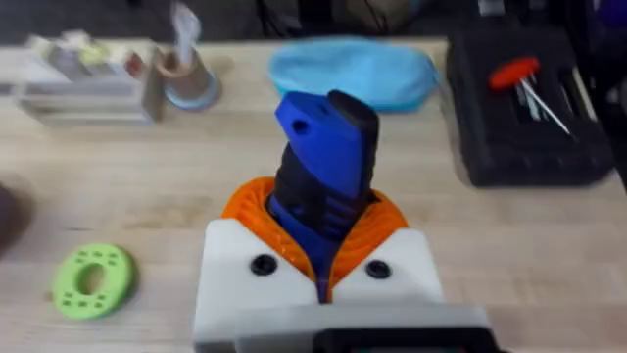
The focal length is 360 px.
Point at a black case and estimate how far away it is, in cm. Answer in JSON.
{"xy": [519, 152], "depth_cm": 44.3}
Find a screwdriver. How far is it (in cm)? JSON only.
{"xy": [512, 74], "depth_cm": 46.9}
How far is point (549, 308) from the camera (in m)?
0.42
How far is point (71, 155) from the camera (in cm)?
52.3
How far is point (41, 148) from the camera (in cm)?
52.9
